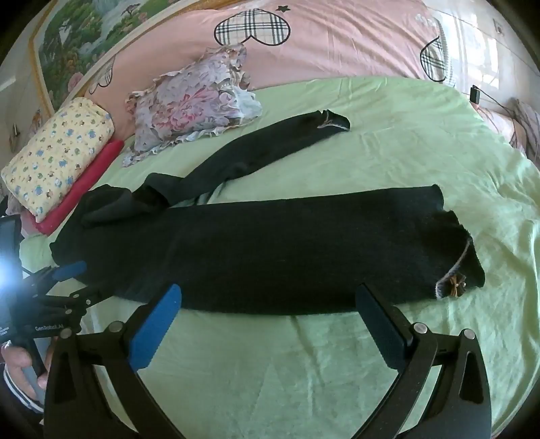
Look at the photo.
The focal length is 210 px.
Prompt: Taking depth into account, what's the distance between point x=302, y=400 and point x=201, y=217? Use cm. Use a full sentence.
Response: distance from point x=302, y=400 to point x=201, y=217 is roughly 19.7 cm

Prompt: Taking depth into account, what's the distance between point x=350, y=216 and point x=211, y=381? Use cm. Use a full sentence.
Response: distance from point x=350, y=216 to point x=211, y=381 is roughly 16.2 cm

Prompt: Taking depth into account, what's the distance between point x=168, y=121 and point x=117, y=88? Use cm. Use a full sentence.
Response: distance from point x=168, y=121 to point x=117, y=88 is roughly 35.6 cm

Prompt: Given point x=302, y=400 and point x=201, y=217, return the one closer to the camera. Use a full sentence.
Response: Of point x=201, y=217 and point x=302, y=400, the one nearer the lens is point x=302, y=400.

